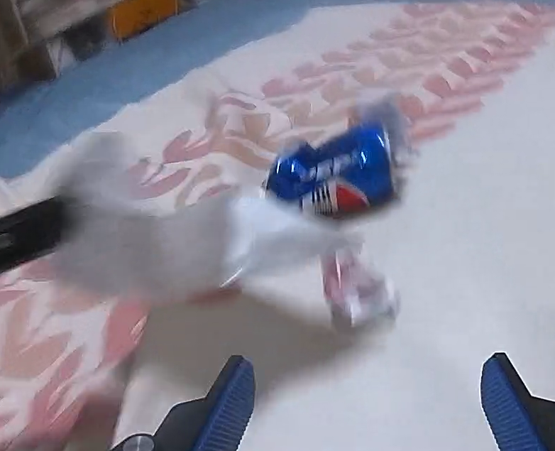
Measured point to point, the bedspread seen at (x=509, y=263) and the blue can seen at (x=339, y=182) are 12.8 cm apart.
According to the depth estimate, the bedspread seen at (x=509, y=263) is 21.8 cm from the camera.
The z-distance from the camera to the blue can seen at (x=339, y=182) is 29.9 cm.
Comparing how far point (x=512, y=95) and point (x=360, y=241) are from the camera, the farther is point (x=512, y=95).
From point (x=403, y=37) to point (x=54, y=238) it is 72.9 cm.
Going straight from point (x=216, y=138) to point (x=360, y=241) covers 20.7 cm.
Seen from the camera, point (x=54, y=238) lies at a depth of 15.4 cm.
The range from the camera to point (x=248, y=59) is 81.2 cm.
